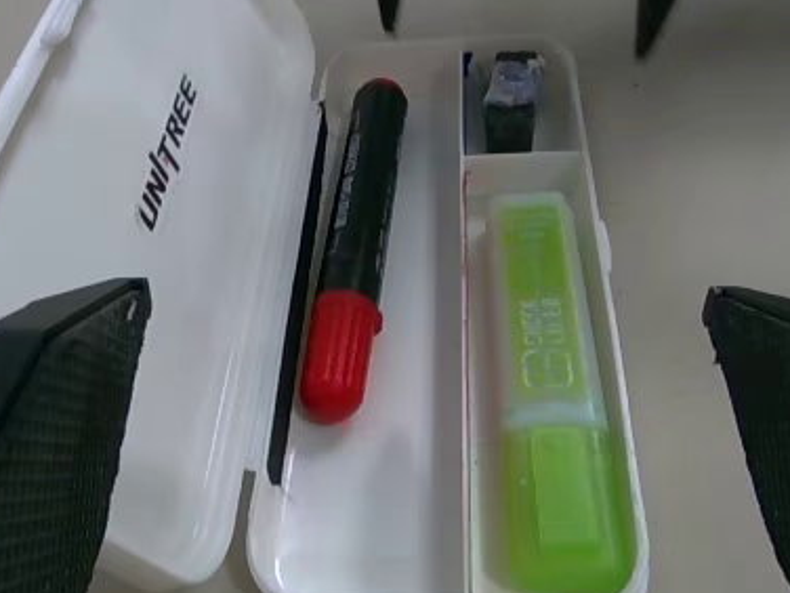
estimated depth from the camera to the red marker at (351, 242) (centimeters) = 22.8
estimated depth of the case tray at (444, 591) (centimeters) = 17.6
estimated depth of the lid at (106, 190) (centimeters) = 17.6
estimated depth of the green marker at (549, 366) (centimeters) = 20.7
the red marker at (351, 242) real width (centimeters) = 1.7
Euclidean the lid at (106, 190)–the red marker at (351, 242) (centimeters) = 7.3
